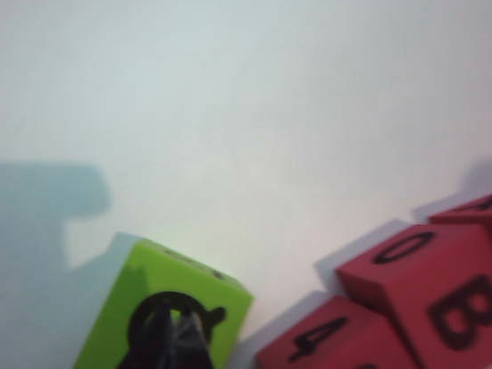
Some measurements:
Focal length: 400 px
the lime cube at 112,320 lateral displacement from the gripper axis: left: 2.8 cm
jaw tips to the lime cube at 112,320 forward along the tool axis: 3.6 cm
